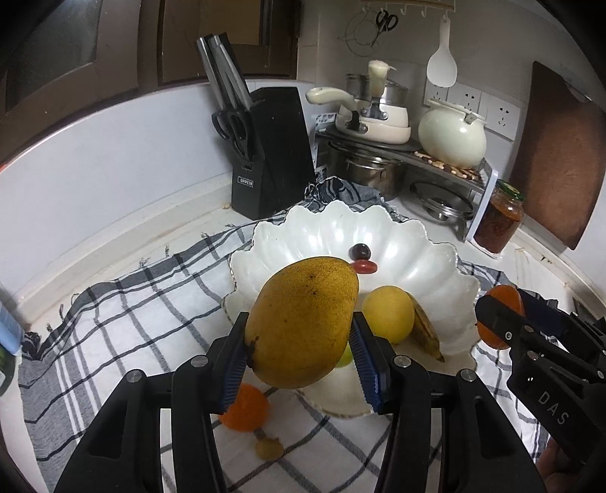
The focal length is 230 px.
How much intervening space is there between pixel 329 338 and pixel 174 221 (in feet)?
1.277

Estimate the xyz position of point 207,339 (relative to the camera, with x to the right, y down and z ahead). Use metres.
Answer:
(-0.104, 0.091, 0.236)

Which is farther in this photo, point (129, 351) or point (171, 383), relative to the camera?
point (129, 351)

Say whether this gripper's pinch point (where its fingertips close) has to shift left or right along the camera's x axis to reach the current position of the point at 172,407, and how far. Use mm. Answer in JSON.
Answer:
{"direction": "left", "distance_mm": 37}

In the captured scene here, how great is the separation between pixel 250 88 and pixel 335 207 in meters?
0.300

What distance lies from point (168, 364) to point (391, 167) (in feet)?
1.674

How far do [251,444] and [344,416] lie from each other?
101mm

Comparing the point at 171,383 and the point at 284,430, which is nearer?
the point at 171,383

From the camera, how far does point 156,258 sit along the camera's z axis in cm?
32.4

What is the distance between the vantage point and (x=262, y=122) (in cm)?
29.7

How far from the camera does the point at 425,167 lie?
0.371 meters

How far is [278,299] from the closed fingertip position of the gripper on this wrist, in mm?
35

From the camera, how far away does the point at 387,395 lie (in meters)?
0.065

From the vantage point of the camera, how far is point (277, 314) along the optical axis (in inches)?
3.74

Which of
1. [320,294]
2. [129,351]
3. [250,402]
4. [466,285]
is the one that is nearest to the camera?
[320,294]

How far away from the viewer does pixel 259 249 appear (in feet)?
0.891

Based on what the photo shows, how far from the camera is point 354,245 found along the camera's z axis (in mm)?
324

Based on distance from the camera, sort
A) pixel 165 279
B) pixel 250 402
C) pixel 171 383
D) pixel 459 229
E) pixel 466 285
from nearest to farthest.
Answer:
pixel 171 383 → pixel 250 402 → pixel 466 285 → pixel 165 279 → pixel 459 229

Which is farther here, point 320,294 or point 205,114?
point 205,114

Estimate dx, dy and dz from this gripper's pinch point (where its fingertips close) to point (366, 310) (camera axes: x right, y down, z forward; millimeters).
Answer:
(66, 18, 92)

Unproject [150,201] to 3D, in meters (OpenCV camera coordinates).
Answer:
(-0.262, -0.098, 0.338)

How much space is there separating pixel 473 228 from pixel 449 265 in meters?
0.188

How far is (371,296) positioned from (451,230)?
0.357 m

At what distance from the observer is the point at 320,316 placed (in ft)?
0.314

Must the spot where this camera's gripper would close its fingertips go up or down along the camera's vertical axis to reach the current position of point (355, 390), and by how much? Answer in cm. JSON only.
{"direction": "down", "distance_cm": 8.7}

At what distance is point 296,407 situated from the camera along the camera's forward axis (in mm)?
186

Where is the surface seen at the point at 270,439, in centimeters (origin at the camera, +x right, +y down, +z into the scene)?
(-2.5, 15.1, 15.0)
